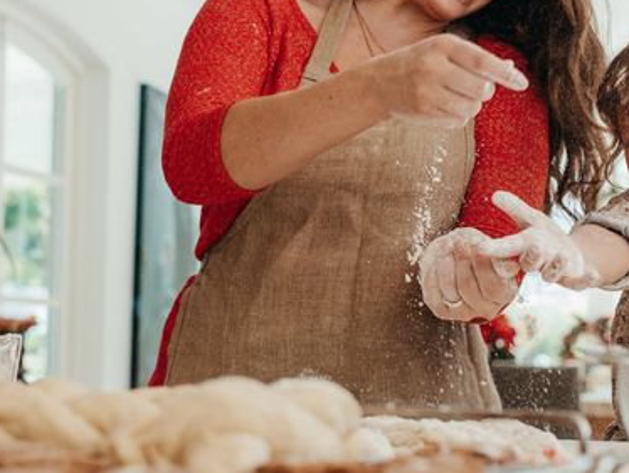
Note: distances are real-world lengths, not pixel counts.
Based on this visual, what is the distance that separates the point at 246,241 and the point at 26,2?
386 cm

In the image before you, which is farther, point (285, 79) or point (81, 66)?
point (81, 66)

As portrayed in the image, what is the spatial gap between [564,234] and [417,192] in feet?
1.07

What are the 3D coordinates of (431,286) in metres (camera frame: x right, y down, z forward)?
(0.14, 0.06, 1.40)

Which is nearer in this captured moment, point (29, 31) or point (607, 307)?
point (29, 31)

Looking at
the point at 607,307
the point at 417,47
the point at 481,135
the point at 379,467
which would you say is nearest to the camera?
the point at 379,467

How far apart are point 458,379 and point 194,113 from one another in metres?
0.47

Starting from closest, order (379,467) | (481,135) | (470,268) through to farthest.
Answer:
(379,467)
(470,268)
(481,135)

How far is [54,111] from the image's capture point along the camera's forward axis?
5615 mm

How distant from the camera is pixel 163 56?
6302 millimetres

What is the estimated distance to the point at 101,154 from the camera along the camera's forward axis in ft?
18.7

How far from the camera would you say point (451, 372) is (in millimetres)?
1516

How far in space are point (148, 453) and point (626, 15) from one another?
6.53m

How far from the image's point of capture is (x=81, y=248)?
570 cm

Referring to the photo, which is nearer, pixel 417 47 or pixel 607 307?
pixel 417 47

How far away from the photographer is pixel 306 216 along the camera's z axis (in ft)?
5.01

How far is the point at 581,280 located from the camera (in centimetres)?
122

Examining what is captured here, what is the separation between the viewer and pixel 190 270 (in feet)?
21.7

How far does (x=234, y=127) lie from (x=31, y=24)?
14.0 feet

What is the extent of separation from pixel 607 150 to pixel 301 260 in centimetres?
45

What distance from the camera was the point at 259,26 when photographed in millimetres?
1512

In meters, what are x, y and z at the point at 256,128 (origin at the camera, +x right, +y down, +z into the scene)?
(-0.06, -0.11, 1.25)

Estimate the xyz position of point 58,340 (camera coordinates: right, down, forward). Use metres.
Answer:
(-1.19, 0.49, 5.57)
